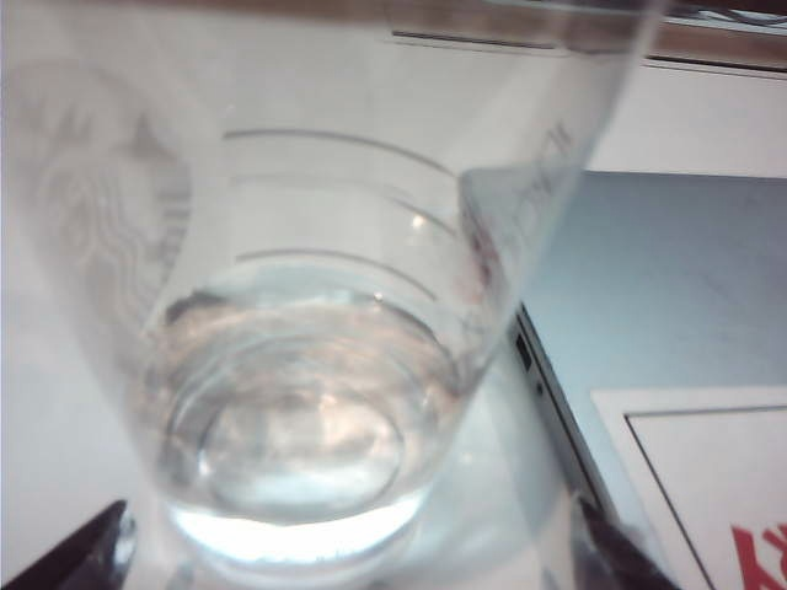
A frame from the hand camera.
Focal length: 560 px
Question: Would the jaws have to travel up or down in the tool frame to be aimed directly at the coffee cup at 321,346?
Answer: Down

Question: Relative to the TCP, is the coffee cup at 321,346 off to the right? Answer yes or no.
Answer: No

